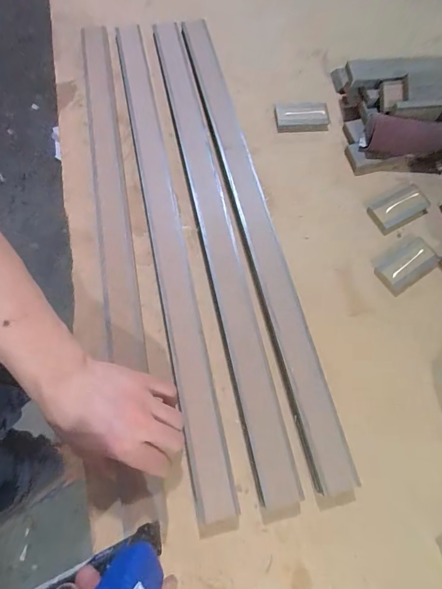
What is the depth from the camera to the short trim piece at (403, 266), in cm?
42.2
